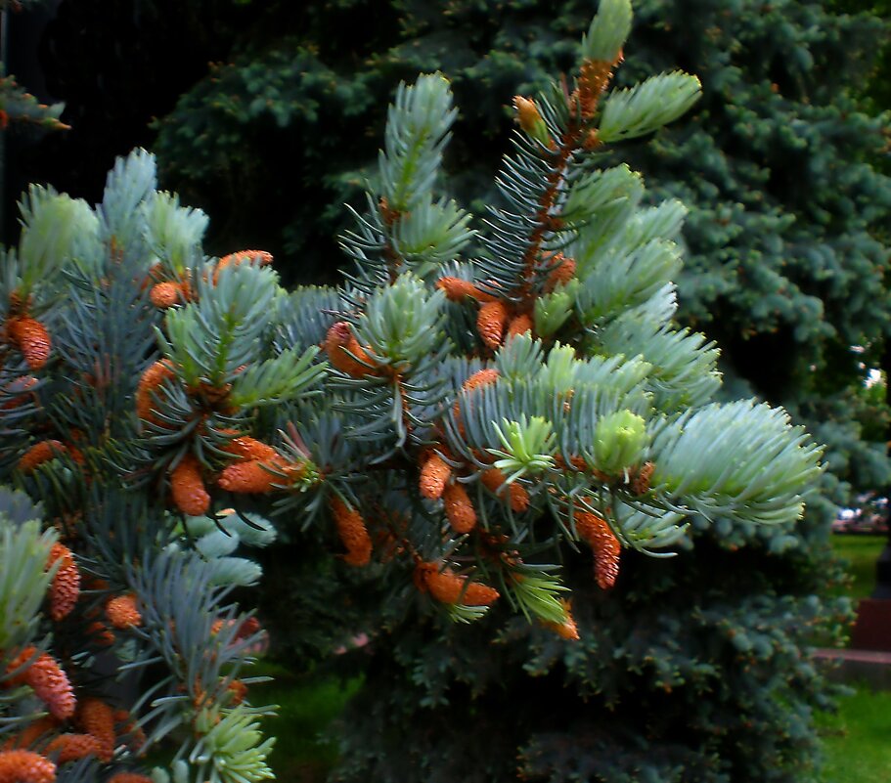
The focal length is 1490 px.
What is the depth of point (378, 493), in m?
0.598
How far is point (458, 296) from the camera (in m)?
0.612
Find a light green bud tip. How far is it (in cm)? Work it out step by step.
Pixel: (619, 441)
Endpoints: (605, 472), (631, 413)
Size in pixels = sqrt((631 - 605)**2 + (472 - 413)**2) = 64 px
Real size ~ 2.1 cm
Distance from the camera = focal length * real size / size in pixels = 1490 * 2.1 / 64 = 48.9 cm
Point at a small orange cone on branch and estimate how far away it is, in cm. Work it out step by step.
Pixel: (600, 546)
Endpoints: (587, 511), (614, 584)
Size in pixels = sqrt((614 - 587)**2 + (584 - 511)**2) = 78 px
Real size ~ 2.8 cm
Distance from the camera = focal length * real size / size in pixels = 1490 * 2.8 / 78 = 53.5 cm
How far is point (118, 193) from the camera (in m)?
0.641
